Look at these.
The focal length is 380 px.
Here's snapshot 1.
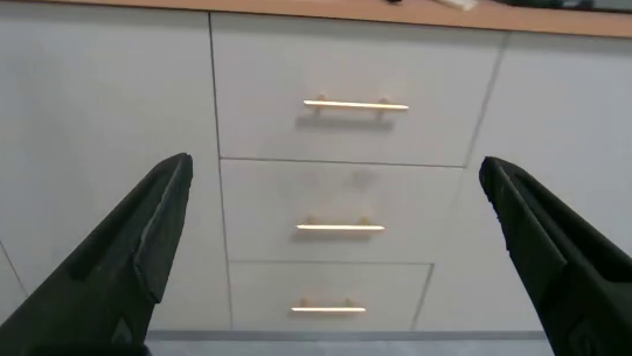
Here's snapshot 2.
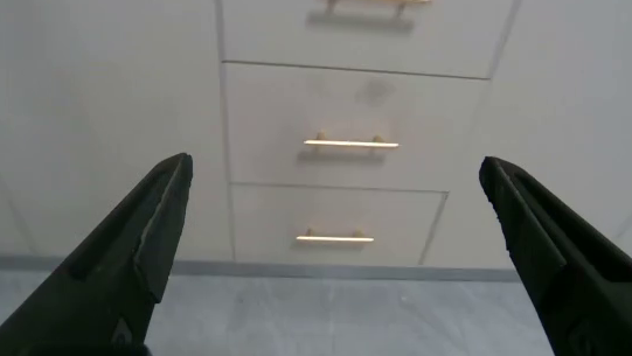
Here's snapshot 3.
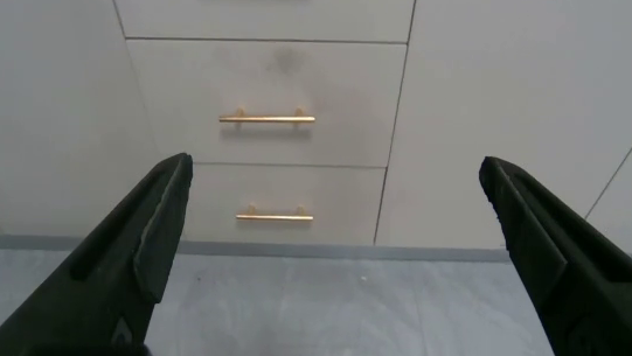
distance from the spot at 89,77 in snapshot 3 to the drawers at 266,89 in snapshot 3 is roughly 27.1cm
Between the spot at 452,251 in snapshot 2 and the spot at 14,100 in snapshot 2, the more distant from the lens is the spot at 452,251 in snapshot 2.
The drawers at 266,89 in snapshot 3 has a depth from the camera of 57.6cm.
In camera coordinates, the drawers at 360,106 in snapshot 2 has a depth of 60.4cm.
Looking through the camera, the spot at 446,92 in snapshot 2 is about 60.0cm away.
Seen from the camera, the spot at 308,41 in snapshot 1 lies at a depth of 51.9cm.
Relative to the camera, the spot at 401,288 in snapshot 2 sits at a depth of 91.6cm.
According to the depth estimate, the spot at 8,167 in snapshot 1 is 58.9cm from the camera.
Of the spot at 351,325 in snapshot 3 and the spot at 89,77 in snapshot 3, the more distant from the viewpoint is the spot at 351,325 in snapshot 3.
